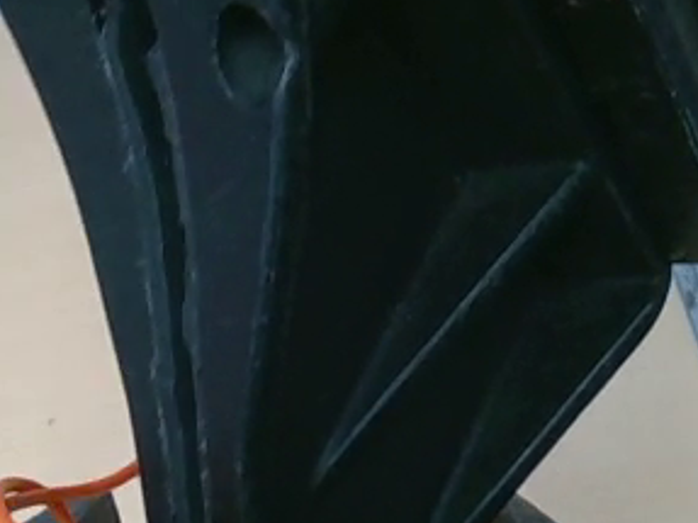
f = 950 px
| distance from camera to pixel [599, 117] | 11.5 cm |
| estimated depth of pixel [271, 105] | 9.1 cm |
| depth reading for pixel [268, 436] | 9.7 cm |
| estimated 3D distance, pixel [193, 507] to pixel [383, 25] | 5.7 cm |
| pixel [268, 436] → pixel [203, 176] length | 2.7 cm |
| camera-to-pixel [533, 6] distance | 10.6 cm |
| pixel [383, 25] z-depth | 10.5 cm |
| pixel [203, 176] camera distance | 9.7 cm |
